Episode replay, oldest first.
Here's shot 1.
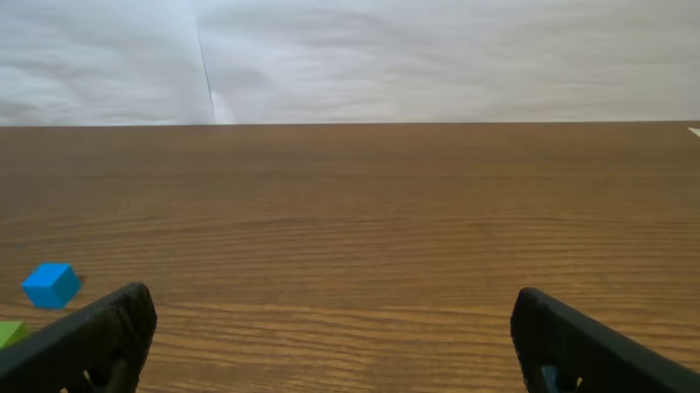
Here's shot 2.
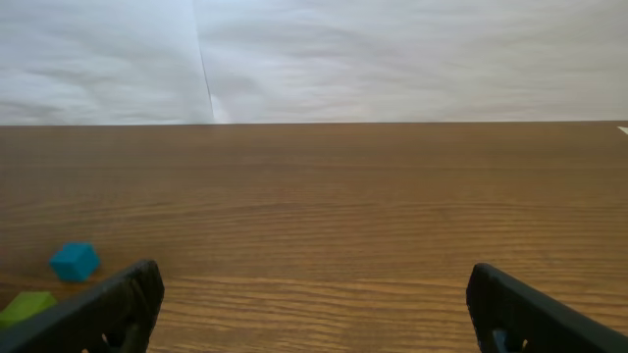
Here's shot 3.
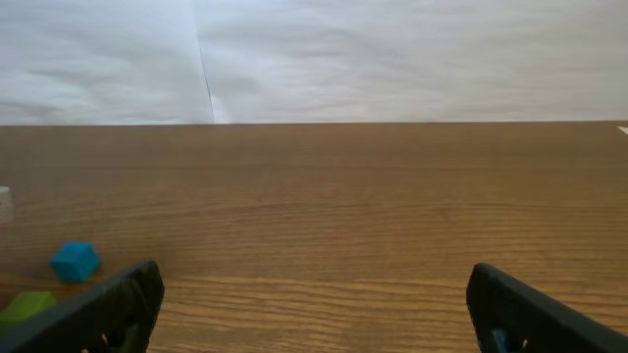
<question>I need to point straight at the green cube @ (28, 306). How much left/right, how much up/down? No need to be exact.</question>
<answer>left by 9 in, down by 6 in</answer>
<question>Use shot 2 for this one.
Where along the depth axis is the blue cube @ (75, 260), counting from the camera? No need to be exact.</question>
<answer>roughly 12 in</answer>
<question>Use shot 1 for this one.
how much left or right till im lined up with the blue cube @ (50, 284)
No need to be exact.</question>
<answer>left by 9 in</answer>
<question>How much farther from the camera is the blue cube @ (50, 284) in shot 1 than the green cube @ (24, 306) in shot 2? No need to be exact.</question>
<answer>2 in</answer>
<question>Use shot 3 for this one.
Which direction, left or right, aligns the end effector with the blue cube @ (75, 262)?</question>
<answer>left</answer>
